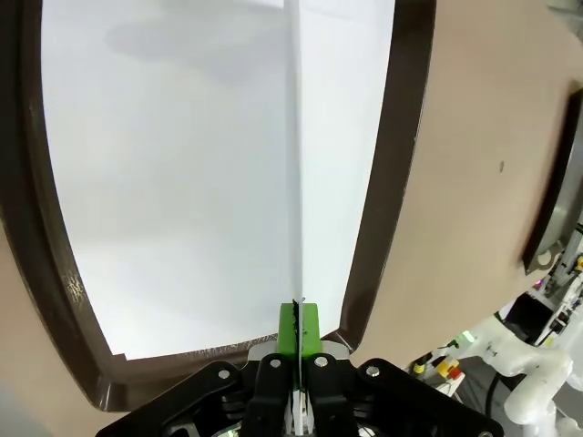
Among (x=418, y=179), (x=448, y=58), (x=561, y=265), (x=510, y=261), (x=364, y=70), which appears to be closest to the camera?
(x=364, y=70)

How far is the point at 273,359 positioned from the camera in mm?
102

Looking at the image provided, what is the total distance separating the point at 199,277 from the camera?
24.3 cm

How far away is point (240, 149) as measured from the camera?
21.1cm

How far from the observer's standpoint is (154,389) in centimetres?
27.2

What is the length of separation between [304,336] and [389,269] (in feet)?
0.82

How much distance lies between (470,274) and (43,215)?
0.53 m

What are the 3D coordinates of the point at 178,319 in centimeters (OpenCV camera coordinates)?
(-9.1, 8.4, 25.3)

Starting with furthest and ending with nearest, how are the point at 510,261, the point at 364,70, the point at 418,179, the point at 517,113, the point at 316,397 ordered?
1. the point at 510,261
2. the point at 517,113
3. the point at 418,179
4. the point at 364,70
5. the point at 316,397

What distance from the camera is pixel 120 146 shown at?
0.18 metres

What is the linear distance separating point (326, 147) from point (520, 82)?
0.29 meters

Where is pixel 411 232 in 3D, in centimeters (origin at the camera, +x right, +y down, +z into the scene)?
(12.9, 1.6, 33.2)

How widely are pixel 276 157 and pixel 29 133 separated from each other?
0.17 metres

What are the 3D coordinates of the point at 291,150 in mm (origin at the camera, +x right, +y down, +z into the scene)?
(1, -45, 221)

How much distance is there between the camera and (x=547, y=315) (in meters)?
1.88

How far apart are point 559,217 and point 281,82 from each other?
730 millimetres

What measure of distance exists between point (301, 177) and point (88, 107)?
152 mm

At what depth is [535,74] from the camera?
1.044 feet

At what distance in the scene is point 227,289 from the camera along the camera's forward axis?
0.26 metres

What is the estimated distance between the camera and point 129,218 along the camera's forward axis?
0.20m

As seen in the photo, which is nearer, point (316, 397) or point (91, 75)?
point (316, 397)

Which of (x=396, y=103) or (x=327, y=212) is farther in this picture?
(x=327, y=212)

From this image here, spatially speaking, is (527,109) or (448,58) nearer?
(448,58)
